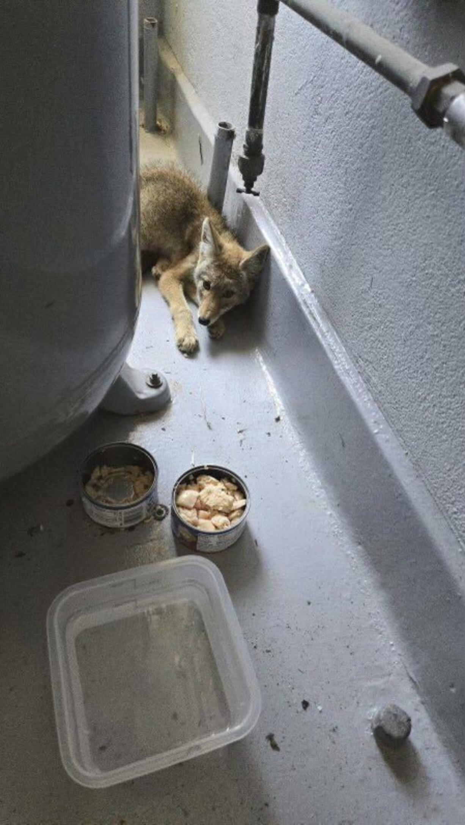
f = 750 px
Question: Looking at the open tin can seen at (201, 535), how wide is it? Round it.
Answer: 8 cm

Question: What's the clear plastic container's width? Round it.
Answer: 23 cm

